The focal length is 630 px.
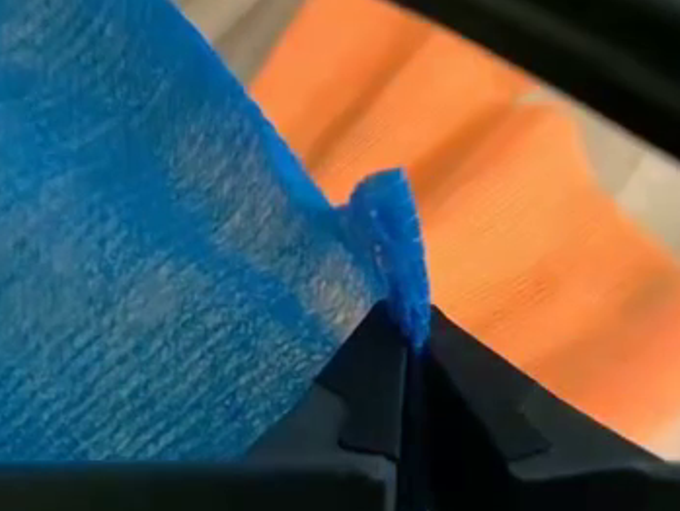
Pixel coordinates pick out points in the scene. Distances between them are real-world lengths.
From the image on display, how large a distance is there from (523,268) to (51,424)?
0.176 metres

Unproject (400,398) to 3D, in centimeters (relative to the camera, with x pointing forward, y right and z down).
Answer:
(7.4, 0.7, 1.6)

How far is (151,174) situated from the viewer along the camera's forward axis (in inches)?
5.32

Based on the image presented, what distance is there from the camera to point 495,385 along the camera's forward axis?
0.246 feet

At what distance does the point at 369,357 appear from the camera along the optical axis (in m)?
0.083

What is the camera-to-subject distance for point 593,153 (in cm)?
26.4

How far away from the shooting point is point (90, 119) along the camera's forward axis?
0.136 m

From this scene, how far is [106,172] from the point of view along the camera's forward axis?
135 millimetres

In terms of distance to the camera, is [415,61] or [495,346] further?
[415,61]

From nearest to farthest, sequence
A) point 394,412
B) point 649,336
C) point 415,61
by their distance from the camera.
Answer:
point 394,412, point 649,336, point 415,61

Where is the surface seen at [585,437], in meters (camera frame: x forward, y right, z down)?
(0.063, 0.024, 0.018)

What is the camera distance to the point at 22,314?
13.3 centimetres

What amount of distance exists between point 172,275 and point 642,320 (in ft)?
0.578

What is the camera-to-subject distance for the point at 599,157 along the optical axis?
263mm

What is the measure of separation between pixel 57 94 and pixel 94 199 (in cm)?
2.5

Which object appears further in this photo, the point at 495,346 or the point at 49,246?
the point at 495,346

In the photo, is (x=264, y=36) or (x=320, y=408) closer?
(x=320, y=408)

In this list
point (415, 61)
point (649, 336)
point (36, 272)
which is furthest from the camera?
point (415, 61)

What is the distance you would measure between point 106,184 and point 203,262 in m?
0.027

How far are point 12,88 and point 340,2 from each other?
20.7 centimetres

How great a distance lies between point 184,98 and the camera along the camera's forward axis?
5.32 inches

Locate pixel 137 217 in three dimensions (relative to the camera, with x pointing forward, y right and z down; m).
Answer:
(0.134, -0.043, -0.008)

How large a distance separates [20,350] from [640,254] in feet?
0.696
